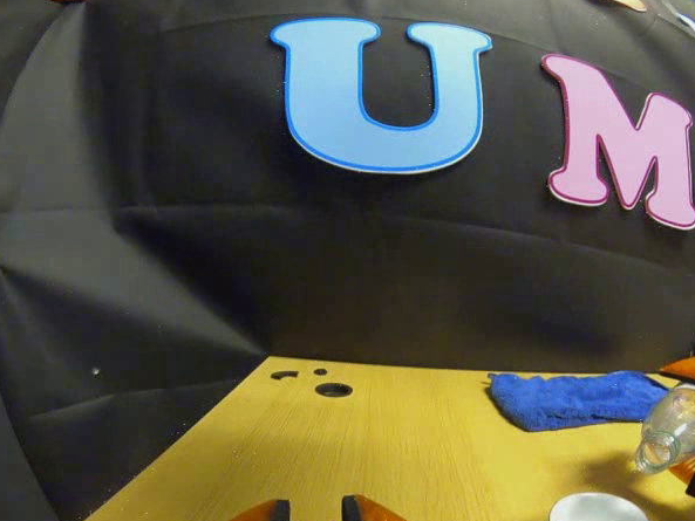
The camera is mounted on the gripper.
- Need to know the nearer one: point <277, 480> or point <410, 95>. Tell me briefly.
- Looks like point <277, 480>.
- In this picture, how far from the camera is point <428, 314>? Tell me briefly.
- It's roughly 586 mm from the lens.
- How far apart are point <590, 163> and point <167, 218> in real space, point to point? Tell me briefly.
- Roughly 695 mm.
- Point <251, 123> and point <428, 314>: distance? Tell me briefly.
- My estimate is 438 mm.
- please estimate depth for point <167, 218>
Tell me briefly.
- The camera is 571 mm from point <167, 218>.
- Depth of point <227, 169> from the viewer? Tell me briefly.
- Maybe 549 mm.
- If I drew a straight line from point <277, 480> to point <410, 95>, how long would it be? Tell me briefly.
- I get 575 mm.
- Depth to point <590, 163>, please. Tell me briefly.
- About 495 mm.
